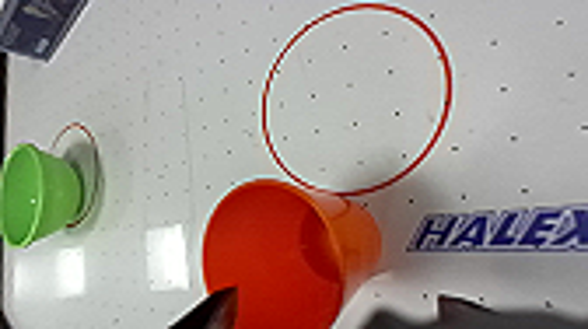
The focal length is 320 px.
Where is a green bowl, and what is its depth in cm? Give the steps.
Location: (43, 194)
Edge pixels: (40, 152), (40, 236)
Apparent size = 236 - 152 = 84 px
Real size: about 8.3 cm
Depth = focal length * real size / apparent size = 320 * 8.3 / 84 = 31.6 cm
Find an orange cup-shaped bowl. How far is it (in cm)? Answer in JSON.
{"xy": [292, 239], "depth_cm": 19.1}
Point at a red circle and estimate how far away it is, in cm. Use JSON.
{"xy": [376, 190], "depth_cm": 18.8}
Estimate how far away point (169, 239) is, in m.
0.281
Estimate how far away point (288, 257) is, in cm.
18.8
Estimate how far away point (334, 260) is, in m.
0.194
